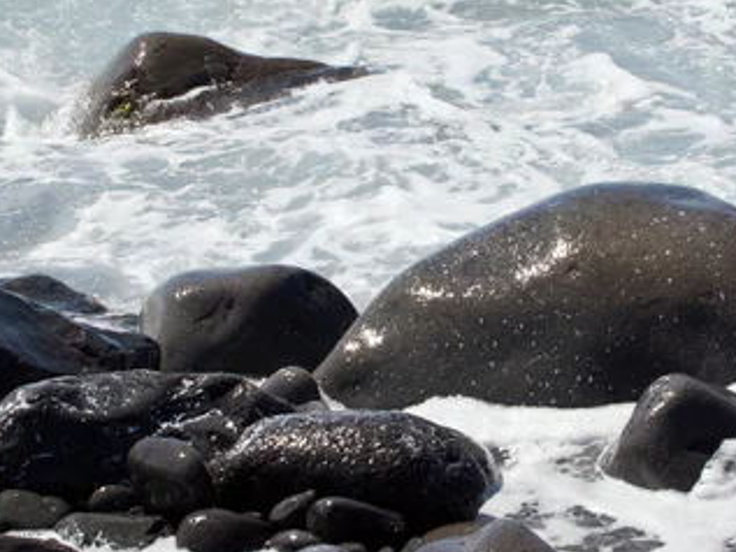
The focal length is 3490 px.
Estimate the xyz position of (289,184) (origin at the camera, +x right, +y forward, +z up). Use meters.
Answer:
(-0.39, 17.14, 0.45)

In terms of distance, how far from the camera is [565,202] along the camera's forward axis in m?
12.1

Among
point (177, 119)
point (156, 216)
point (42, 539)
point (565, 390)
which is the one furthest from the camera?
point (177, 119)

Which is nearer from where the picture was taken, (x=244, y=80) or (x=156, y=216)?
(x=156, y=216)

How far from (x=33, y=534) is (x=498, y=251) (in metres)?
2.93

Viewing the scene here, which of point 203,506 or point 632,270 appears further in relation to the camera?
point 632,270

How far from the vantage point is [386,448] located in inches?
362

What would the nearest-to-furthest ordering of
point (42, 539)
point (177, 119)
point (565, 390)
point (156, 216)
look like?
point (42, 539), point (565, 390), point (156, 216), point (177, 119)

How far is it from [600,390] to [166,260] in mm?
4755

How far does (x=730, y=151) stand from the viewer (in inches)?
688

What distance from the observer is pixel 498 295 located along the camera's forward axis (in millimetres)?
11589

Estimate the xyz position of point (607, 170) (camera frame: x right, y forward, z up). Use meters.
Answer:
(1.18, 17.14, 0.52)

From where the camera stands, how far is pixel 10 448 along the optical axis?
32.2ft

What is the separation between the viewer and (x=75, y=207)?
1715cm

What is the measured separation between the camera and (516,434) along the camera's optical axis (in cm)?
1073

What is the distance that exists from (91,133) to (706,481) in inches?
411

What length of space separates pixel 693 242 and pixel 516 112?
7.47 m

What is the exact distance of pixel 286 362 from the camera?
12220 mm

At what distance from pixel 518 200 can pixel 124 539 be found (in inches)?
288

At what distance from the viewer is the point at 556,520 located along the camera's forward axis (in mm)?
9541

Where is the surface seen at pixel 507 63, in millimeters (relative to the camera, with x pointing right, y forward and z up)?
(843, 21078, 1286)

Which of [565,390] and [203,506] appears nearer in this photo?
[203,506]

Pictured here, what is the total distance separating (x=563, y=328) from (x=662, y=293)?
0.36 meters
